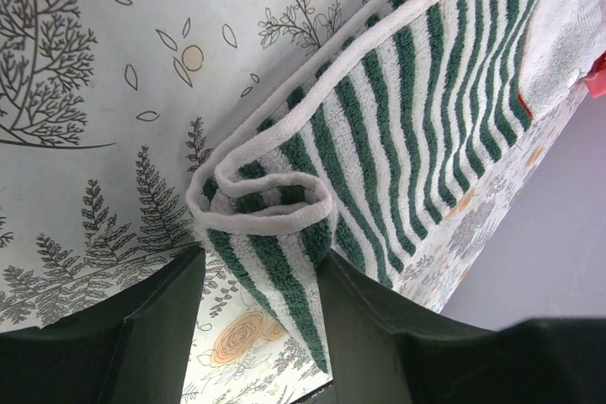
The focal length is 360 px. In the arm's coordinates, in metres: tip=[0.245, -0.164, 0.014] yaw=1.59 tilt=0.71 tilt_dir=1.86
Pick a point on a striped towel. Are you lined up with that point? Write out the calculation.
Striped towel: pixel (346, 167)
Where the gripper would land if lowered vertically: (258, 252)
Offset right in the image ≈ 0.049 m
Offset up in the image ≈ 0.021 m
Image right, in the arm's axes = (cos(yaw), sin(yaw)) = (cos(1.59), sin(1.59)) = (-0.019, 1.000)
Image up, in the arm's axes = (-sin(yaw), cos(yaw)) = (-1.000, -0.019)
Move = offset right × image right + offset up × image up = 0.049 × (-0.019, 1.000) + 0.021 × (-1.000, -0.019) = (-0.022, 0.049) m
New position = tip + move = (0.245, -0.164) + (-0.022, 0.049) = (0.223, -0.115) m
Length of the move = √((-0.022)² + 0.049²) = 0.054 m
Lined up (within 0.02 m)? 0.054 ≥ 0.02, so no
